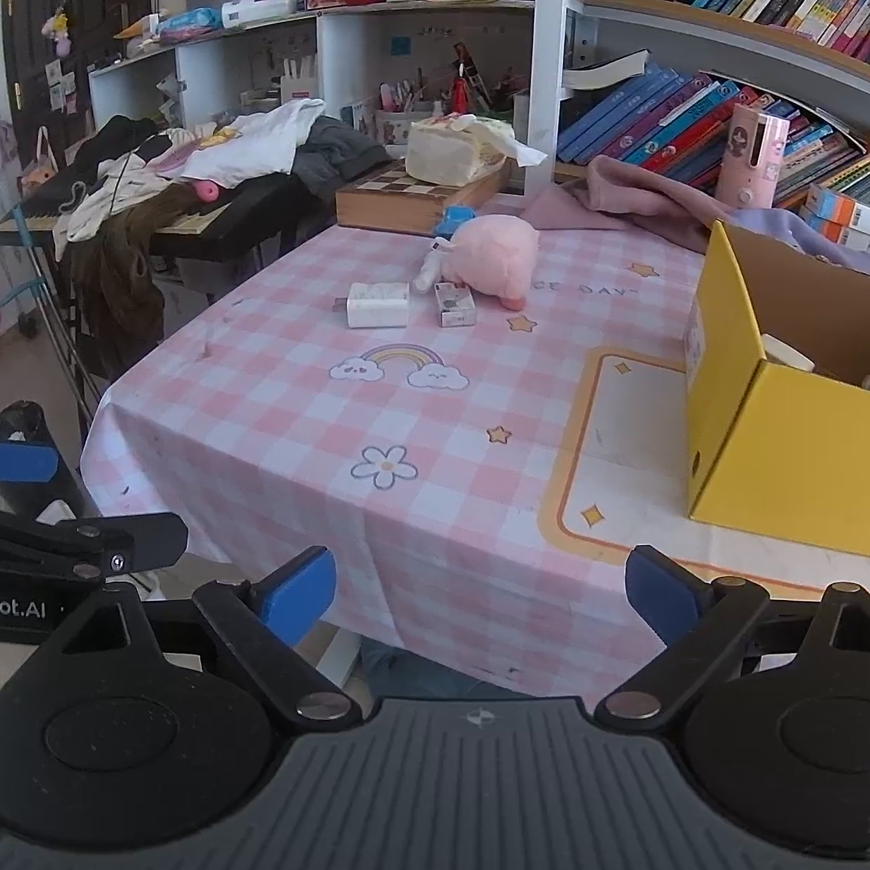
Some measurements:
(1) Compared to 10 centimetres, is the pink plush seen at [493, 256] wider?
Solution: no
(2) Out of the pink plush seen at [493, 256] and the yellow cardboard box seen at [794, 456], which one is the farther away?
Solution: It would be the pink plush.
